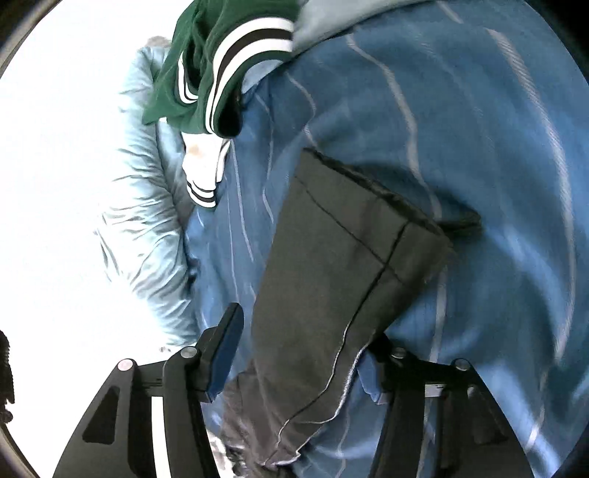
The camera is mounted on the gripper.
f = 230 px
The actual distance between pixel column 408, row 372 and pixel column 152, row 132 is close to 62.2 cm.
As far as I can tell, pixel column 152, row 132 is 41.9 cm from the camera.
Looking through the camera, pixel column 408, row 372 is about 6.4 cm away.
Between pixel column 217, row 347 and pixel column 183, row 176, the one that lies farther from the camera is pixel column 183, row 176.
Between pixel column 377, row 321 and pixel column 185, row 361, the one more in the foreground is pixel column 185, row 361.
The photo places pixel column 428, row 382 at a depth of 5.7 cm.
The direct distance between pixel column 183, row 176 and pixel column 377, row 321 works out to 53.1 cm.
